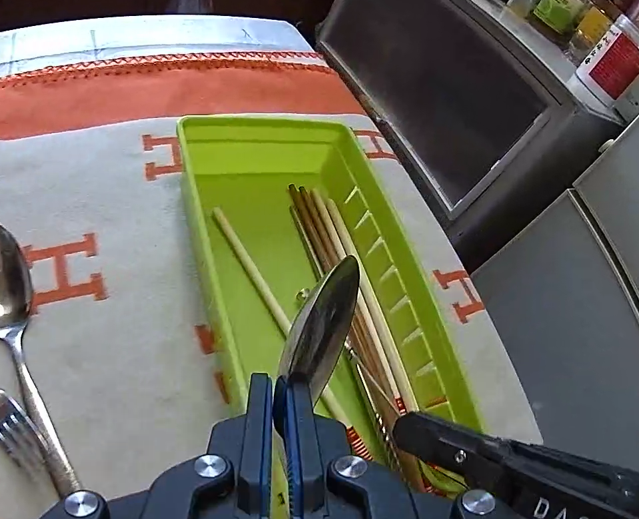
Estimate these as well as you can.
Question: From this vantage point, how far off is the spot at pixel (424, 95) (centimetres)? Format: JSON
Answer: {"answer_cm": 70.7}

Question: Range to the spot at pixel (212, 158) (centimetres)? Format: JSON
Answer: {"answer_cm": 25.3}

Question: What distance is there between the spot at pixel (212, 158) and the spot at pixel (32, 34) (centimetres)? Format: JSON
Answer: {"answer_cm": 27.7}

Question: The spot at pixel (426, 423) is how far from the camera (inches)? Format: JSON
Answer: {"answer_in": 6.6}

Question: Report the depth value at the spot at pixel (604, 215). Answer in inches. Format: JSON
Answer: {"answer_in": 18.9}

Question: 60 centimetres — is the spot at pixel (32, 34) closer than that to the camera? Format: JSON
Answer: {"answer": true}

